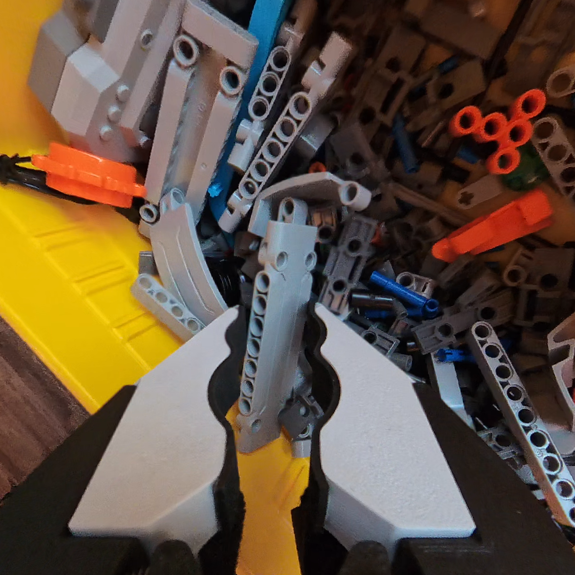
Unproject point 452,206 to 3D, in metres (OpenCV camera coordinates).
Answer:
(0.062, -0.029, 0.153)

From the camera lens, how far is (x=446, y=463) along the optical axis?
0.231ft

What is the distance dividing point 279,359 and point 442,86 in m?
0.107

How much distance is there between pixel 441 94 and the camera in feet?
0.463

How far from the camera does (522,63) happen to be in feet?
0.436

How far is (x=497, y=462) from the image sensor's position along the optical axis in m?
0.071

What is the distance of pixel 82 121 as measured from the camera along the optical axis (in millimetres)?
138

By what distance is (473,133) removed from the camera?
137mm

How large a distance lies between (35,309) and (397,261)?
0.138 meters

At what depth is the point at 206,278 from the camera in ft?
0.486

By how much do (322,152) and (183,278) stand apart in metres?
0.073

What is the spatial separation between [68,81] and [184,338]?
93 millimetres

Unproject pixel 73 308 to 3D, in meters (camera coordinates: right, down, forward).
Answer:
(-0.081, 0.009, 0.143)

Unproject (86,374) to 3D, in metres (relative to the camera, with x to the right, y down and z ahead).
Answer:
(-0.072, 0.032, 0.131)

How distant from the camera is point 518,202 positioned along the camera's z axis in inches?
5.37

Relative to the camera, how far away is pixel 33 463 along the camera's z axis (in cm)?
199.5
